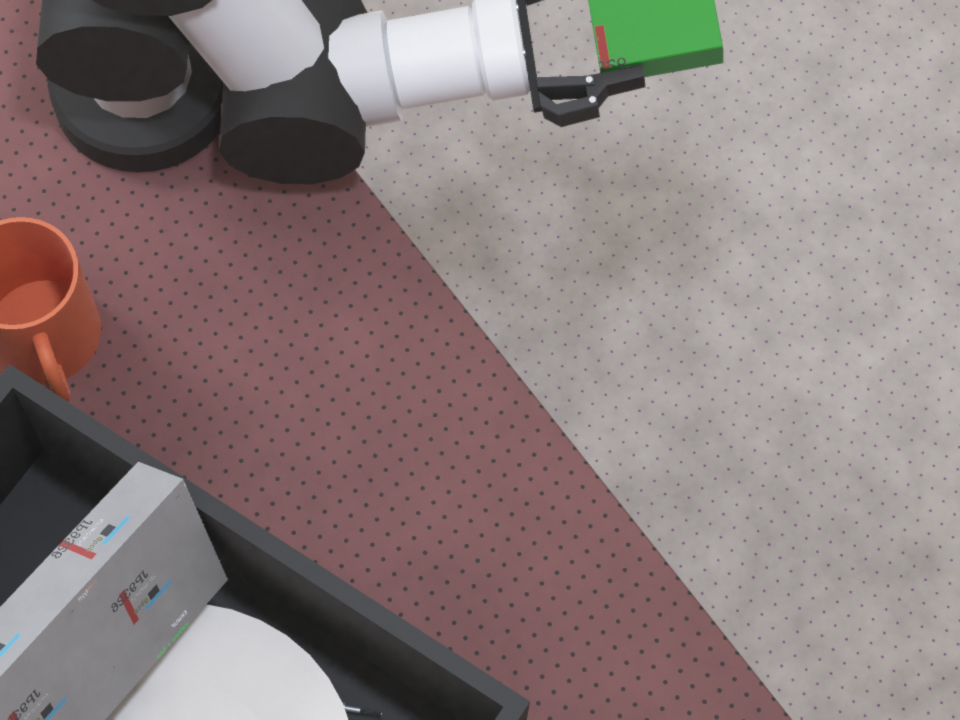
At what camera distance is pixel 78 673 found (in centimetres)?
124.4

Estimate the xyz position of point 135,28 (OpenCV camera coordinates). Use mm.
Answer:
(-226, -218, 1359)

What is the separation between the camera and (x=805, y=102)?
2.372 m

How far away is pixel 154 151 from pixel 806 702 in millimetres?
975

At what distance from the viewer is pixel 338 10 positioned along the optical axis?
1443mm

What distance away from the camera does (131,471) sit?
4.243 feet

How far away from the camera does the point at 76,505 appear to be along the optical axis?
4.671 feet

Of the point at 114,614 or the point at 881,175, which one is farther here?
the point at 881,175

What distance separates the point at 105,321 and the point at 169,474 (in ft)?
0.758

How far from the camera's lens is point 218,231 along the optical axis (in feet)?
4.945

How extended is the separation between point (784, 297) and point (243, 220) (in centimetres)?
92.2

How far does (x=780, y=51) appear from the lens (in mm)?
2397

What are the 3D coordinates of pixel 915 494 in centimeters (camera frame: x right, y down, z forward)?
(46.2, 14.3, 219.6)

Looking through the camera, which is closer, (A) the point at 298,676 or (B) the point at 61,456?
(A) the point at 298,676

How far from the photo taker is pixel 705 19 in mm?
1424

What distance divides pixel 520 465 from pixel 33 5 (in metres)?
0.521

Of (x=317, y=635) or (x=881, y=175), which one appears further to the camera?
(x=881, y=175)
